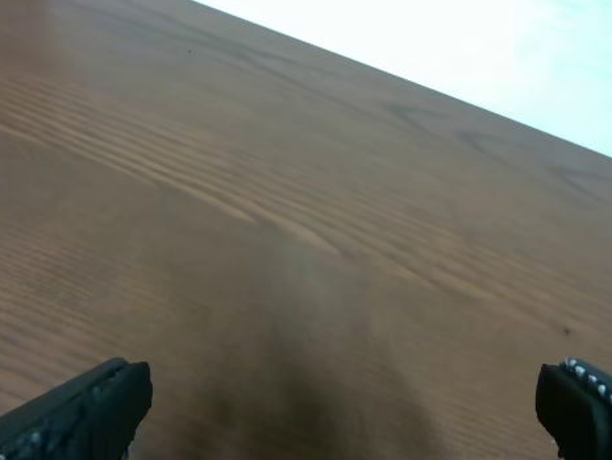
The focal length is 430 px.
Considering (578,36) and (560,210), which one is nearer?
(560,210)

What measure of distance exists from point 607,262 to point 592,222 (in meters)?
0.061

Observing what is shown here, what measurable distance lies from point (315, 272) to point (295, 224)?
0.044 m

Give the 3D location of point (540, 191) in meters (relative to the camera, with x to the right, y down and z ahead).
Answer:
(0.242, -0.040, 0.420)

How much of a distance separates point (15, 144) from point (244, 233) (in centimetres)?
16.8

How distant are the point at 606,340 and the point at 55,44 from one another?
0.528m

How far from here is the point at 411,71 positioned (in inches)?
21.51

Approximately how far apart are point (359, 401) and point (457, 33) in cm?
45.8

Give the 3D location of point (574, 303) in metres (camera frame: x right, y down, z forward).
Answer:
(0.207, 0.057, 0.310)

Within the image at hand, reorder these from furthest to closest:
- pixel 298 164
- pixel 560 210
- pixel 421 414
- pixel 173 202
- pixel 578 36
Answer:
pixel 578 36
pixel 560 210
pixel 298 164
pixel 173 202
pixel 421 414

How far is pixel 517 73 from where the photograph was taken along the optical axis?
508 millimetres

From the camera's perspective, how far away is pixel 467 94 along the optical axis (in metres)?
0.542

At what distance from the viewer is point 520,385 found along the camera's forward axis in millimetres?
248

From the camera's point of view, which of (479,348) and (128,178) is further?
(128,178)

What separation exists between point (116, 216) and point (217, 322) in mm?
100

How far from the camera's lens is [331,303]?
0.867ft

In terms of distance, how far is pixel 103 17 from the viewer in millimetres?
477

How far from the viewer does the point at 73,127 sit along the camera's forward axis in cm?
33.4

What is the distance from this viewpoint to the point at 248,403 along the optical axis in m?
0.211

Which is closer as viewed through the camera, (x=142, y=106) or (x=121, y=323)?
(x=121, y=323)

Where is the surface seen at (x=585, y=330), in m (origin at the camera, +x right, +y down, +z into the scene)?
(0.204, 0.073, 0.291)

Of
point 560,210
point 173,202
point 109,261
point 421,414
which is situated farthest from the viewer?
point 560,210

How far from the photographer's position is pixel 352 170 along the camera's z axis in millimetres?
372
